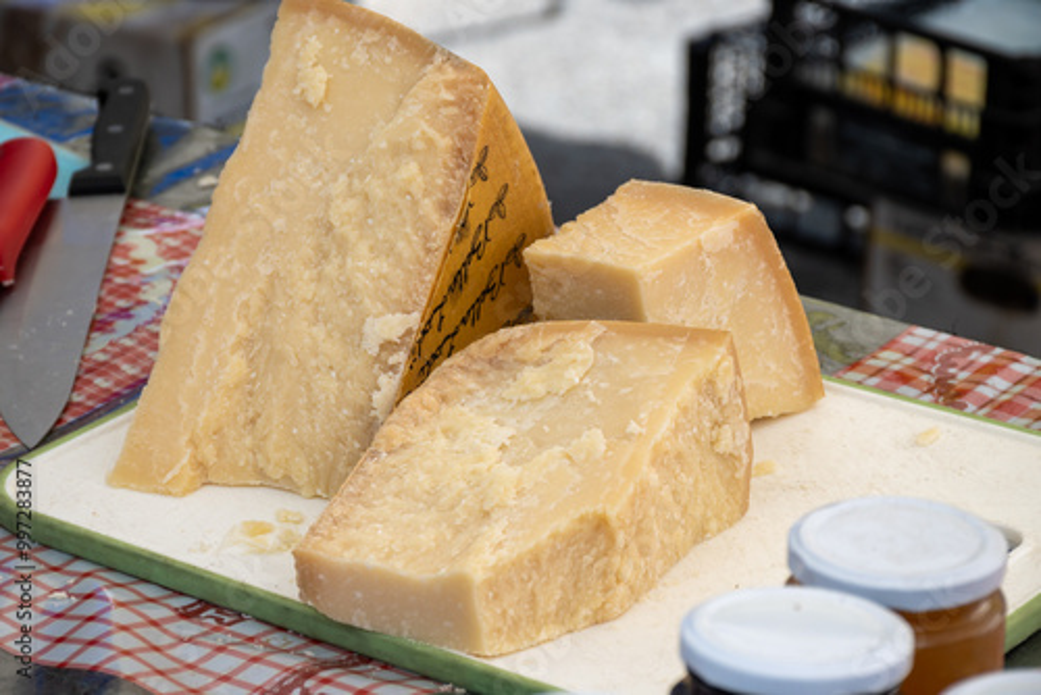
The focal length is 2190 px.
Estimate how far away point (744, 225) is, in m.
0.917
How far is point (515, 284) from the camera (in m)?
0.949
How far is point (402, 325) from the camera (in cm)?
88.4
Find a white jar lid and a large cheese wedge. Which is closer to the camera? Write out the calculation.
White jar lid: at (898, 552), depth ≈ 65.5 cm
Large cheese wedge: at (536, 485), depth ≈ 81.7 cm
Compare the depths: 65.5 < 81.7
Answer: white jar lid
